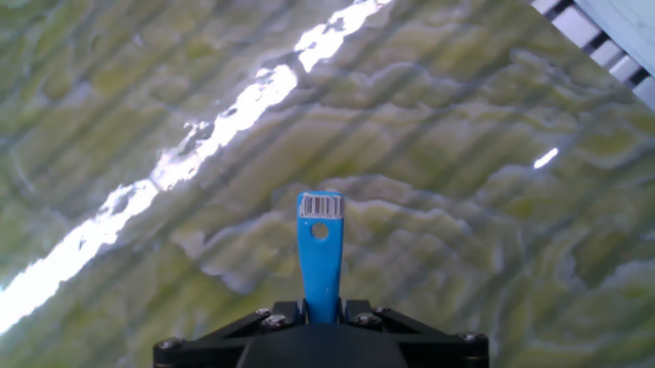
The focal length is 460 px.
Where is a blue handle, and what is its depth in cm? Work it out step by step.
Pixel: (323, 259)
Opposite edges: (299, 257), (341, 257)
Size in pixels = 341 - 299 = 42 px
Actual size: about 1.4 cm
Distance = focal length * actual size / size in pixels = 460 * 1.4 / 42 = 15.3 cm
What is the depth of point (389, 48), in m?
0.38
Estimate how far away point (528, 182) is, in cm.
34.3
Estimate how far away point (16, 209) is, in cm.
39.9
